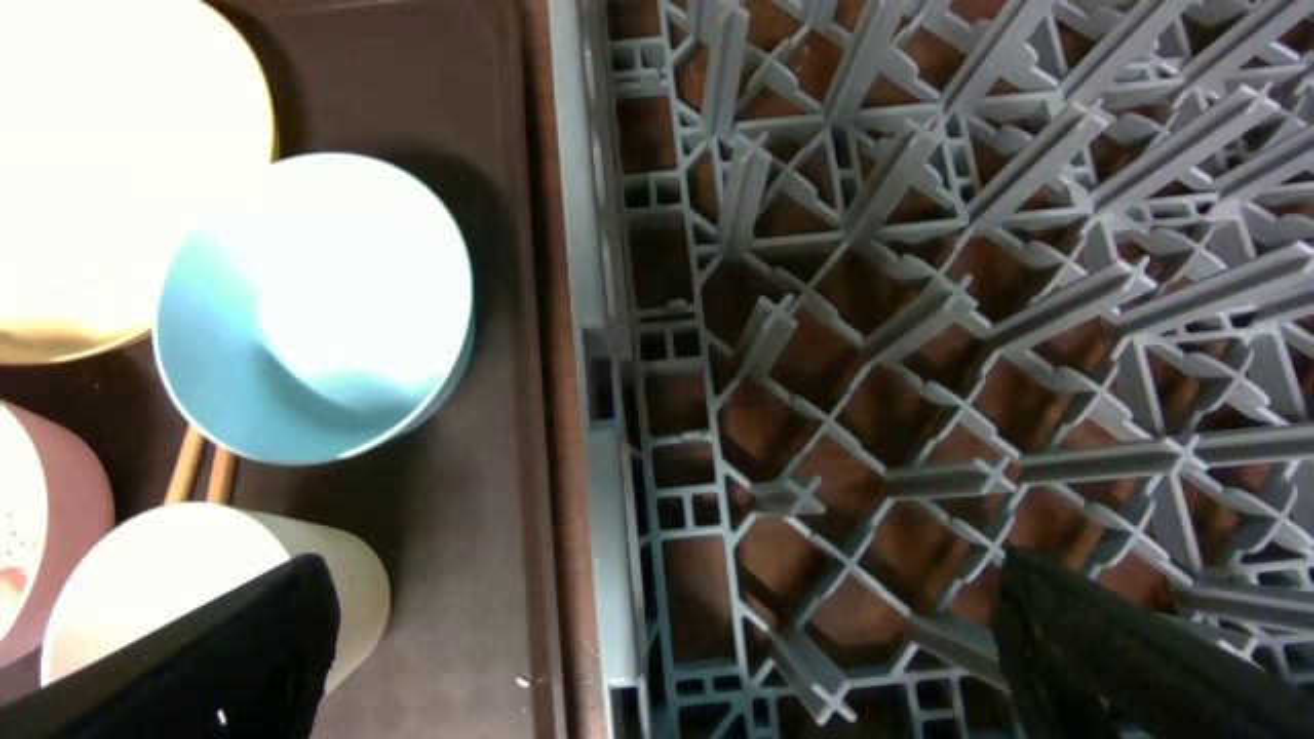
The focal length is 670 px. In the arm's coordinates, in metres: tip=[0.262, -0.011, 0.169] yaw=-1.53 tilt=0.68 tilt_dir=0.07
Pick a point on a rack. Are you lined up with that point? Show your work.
Rack: pixel (924, 308)
Where the gripper would land if lowered straight down: (663, 564)
Offset right in the picture ≈ 0.083 m
Offset up in the picture ≈ 0.080 m
Picture right, in the arm's axes = (cos(yaw), sin(yaw)) = (cos(-1.53), sin(-1.53)) = (0.041, -0.999)
Picture up, in the arm's axes = (-sin(yaw), cos(yaw)) = (0.999, 0.041)
Move = offset right · picture right + offset up · picture up = 0.083 · (0.041, -0.999) + 0.080 · (0.999, 0.041) = (0.083, -0.080) m
Goal = tip + move = (0.262, -0.011) + (0.083, -0.080) = (0.345, -0.091) m
Distance to move = √(0.083² + (-0.080)²) = 0.115 m
Lined up (within 0.02 m)? 0.115 ≥ 0.02, so no
